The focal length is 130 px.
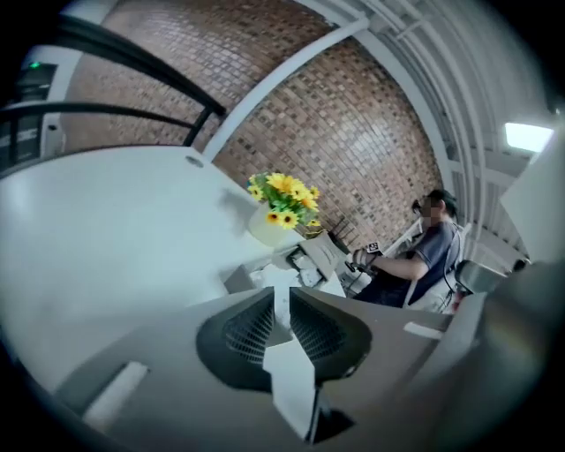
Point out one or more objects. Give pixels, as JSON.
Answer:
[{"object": "drawer", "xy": [266, 278]}]

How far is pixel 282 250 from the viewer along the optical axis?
37.4 centimetres

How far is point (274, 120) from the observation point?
90.0cm

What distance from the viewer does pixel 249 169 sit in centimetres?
106.4

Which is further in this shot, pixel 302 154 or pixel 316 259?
pixel 302 154

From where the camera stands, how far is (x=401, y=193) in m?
1.16

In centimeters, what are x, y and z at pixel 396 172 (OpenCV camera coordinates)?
(116.3, -52.9, 106.6)

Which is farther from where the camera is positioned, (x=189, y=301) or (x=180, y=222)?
(x=180, y=222)

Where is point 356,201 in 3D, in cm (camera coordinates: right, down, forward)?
(72.0, -22.2, 120.3)

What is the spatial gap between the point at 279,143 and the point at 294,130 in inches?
6.41

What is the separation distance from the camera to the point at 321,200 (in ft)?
3.93

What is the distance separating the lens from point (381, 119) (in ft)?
2.80

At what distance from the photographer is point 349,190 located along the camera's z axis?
1153mm

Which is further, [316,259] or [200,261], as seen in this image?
[316,259]

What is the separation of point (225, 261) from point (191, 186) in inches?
8.02

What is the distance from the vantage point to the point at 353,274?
2.751ft

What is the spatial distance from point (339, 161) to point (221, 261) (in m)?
1.19

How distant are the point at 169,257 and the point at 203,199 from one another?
16.9cm
